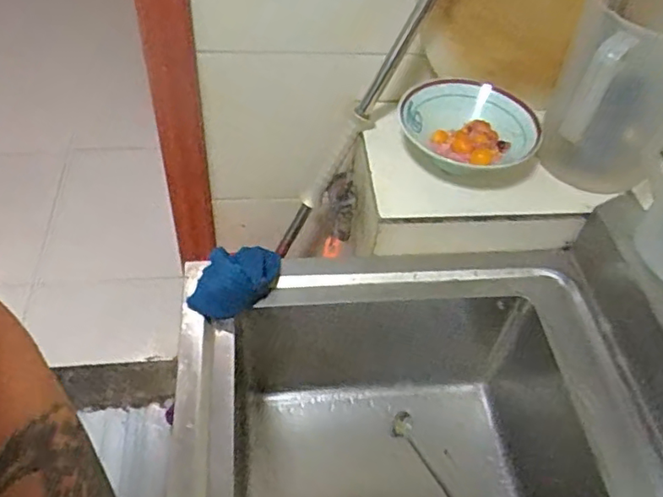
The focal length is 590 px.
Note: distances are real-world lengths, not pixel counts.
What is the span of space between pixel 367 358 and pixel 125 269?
0.996m

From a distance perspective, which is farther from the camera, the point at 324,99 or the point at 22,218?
the point at 22,218

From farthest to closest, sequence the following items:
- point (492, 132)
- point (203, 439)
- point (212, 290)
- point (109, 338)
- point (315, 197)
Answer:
point (109, 338), point (315, 197), point (492, 132), point (212, 290), point (203, 439)

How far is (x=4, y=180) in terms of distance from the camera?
1716 mm

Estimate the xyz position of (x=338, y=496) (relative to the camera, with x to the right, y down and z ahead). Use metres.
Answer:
(0.010, 0.369, 0.882)

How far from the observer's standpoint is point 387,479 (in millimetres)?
899

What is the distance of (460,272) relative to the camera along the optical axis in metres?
0.847

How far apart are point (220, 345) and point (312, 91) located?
43.1 cm

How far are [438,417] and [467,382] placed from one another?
74 millimetres

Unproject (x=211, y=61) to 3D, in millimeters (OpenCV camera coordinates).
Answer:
(-186, -291, 919)

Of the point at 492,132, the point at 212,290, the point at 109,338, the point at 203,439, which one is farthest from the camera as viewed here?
the point at 109,338

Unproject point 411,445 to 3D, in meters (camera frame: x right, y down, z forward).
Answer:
(0.125, 0.309, 0.928)

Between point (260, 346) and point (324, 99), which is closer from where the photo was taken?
point (260, 346)

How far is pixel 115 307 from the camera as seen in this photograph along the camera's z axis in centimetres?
161.6

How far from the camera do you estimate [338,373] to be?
3.043 feet

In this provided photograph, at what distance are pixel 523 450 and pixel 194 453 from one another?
52.2 centimetres

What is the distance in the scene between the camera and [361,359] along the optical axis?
91.0 centimetres

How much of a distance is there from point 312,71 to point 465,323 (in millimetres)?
450

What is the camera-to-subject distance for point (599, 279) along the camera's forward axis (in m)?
0.831

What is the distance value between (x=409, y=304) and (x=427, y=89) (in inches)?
13.03

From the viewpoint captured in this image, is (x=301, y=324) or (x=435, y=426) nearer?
(x=301, y=324)

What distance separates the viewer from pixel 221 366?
718 millimetres

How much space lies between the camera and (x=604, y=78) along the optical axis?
73.3 centimetres
